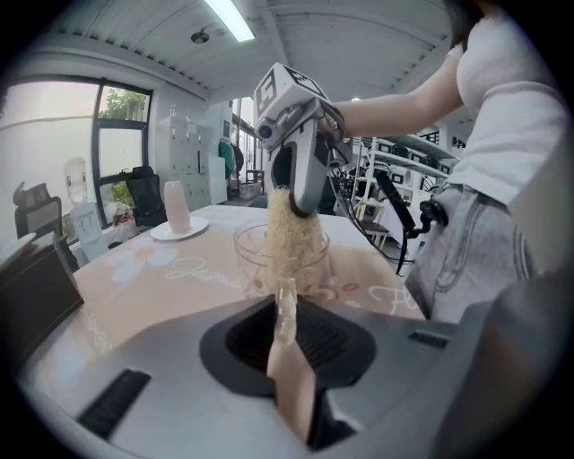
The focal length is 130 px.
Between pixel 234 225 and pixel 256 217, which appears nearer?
pixel 234 225

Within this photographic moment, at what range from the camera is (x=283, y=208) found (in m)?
0.116

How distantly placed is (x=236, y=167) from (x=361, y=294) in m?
3.729

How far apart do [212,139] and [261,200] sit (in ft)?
8.574

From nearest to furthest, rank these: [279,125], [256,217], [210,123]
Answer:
[279,125]
[256,217]
[210,123]

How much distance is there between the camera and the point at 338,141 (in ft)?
0.497

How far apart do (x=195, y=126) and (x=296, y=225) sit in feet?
9.199

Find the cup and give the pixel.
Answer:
(247,247)

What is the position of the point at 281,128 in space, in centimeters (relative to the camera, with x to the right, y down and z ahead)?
(-0.4, -12.3, 14.4)

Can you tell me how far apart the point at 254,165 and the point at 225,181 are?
5.855 ft

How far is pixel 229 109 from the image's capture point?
2723 millimetres

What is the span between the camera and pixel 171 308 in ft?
0.388

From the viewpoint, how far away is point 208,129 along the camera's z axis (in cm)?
202.5

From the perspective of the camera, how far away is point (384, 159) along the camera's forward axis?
169.0 cm

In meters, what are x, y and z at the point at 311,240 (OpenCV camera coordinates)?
(0.025, 0.011, 0.122)

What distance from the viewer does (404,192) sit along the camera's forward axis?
211.5cm

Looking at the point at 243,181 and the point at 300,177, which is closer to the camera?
the point at 300,177

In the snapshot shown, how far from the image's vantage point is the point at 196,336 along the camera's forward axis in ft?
0.321
